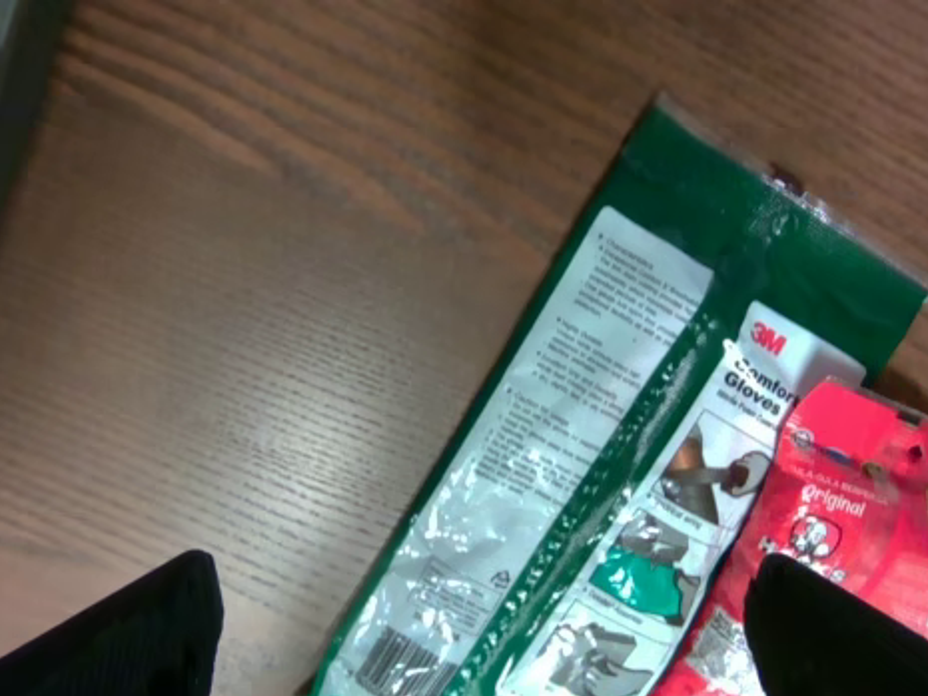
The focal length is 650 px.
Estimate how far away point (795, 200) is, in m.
0.253
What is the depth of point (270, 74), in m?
0.238
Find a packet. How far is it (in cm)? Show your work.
Pixel: (717, 300)
Endpoints: (474, 405), (717, 559)
Size in the image = √((717 - 474)² + (559 - 405)²) = 288 px
True size ≈ 11.9 cm
Depth = focal length · true size / size in the image = 650 · 11.9 / 288 = 26.9 cm
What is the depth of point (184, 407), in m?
0.263
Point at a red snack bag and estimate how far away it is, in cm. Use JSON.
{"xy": [889, 505], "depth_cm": 24.9}
